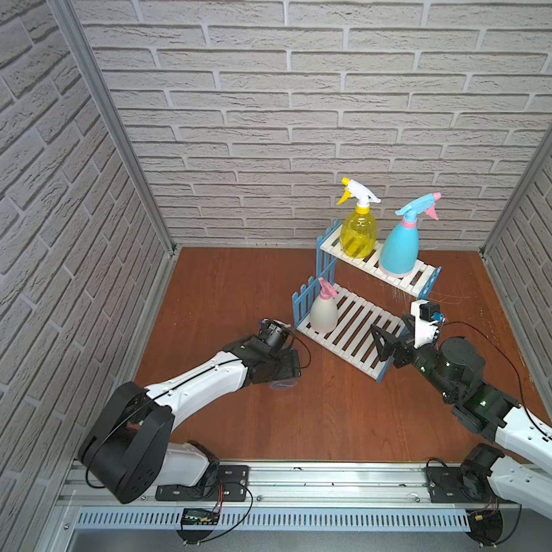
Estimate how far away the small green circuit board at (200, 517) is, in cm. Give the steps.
Physical size ≈ 8.6 cm
Edges: (181, 517), (219, 517)
Apparent size = 219 - 181 = 38 px
Focal length ≈ 330 px
Depth = focal length × physical size / apparent size = 330 × 8.6 / 38 = 74.7 cm
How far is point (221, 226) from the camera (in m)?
1.194
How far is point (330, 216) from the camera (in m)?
1.154
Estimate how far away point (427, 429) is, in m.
0.836
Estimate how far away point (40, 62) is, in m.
0.672
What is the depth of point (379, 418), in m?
0.852
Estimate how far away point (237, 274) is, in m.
1.162
